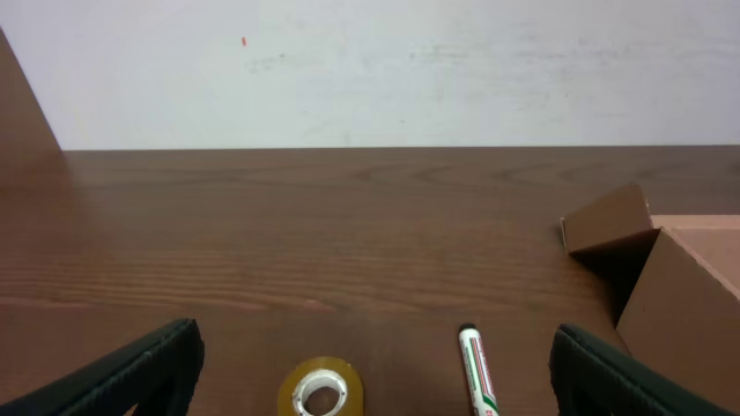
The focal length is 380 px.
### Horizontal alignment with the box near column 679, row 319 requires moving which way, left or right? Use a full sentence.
To grasp the box near column 679, row 319, the jaws have to slide right.

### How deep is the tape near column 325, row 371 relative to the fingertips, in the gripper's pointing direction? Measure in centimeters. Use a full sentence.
Depth-wise, along the approach, the tape near column 325, row 371 lies in front of the fingers by 10.7 cm.

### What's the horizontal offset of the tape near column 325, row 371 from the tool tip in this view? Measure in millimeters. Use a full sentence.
Lining my fingers up with the tape near column 325, row 371 takes a sideways move of 32 mm left.

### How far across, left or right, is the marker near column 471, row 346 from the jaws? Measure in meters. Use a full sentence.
To line the gripper up with the marker near column 471, row 346, it needs to move 0.070 m right.

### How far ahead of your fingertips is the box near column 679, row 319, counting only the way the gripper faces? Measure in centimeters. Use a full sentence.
Looking down the gripper's axis, the fingertips are behind the box near column 679, row 319 by 10.5 cm.

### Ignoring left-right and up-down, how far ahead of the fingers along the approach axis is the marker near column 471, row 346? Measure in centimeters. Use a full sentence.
The approach-axis offset between the TCP and the marker near column 471, row 346 is 12.8 cm.

